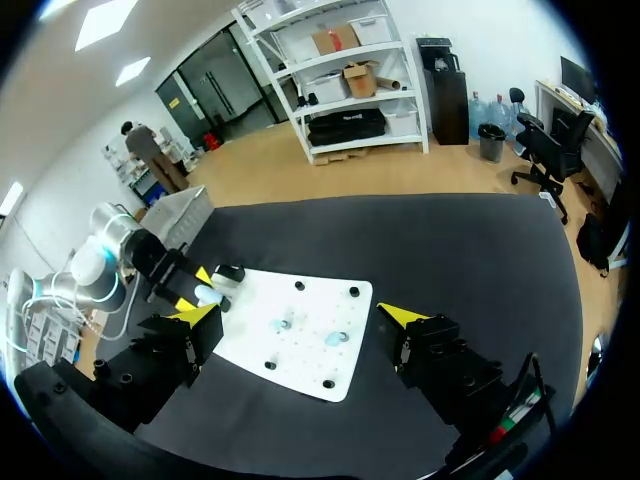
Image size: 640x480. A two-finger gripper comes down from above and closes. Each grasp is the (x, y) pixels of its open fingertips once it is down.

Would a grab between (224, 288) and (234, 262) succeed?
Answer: Yes

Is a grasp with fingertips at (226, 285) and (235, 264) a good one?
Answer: Yes

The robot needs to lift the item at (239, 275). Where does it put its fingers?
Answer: [[227, 289], [234, 262]]

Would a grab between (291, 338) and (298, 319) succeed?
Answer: No

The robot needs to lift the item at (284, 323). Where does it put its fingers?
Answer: [[277, 334], [288, 314]]

